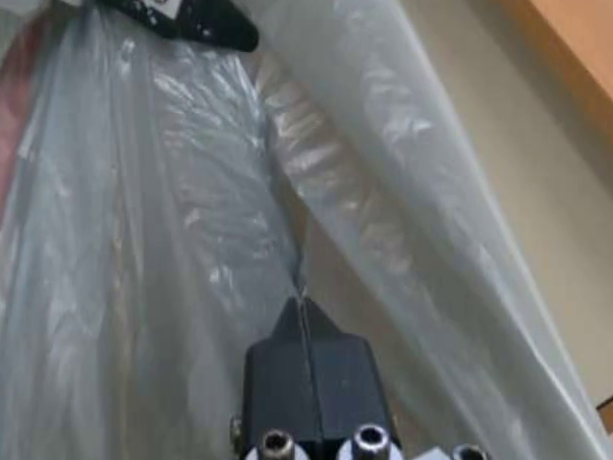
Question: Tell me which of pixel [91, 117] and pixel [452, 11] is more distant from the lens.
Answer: Pixel [452, 11].

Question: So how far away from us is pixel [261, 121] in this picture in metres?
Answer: 0.180 m.

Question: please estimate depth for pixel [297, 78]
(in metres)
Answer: 0.181 m.

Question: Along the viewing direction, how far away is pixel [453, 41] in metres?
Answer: 0.371 m.

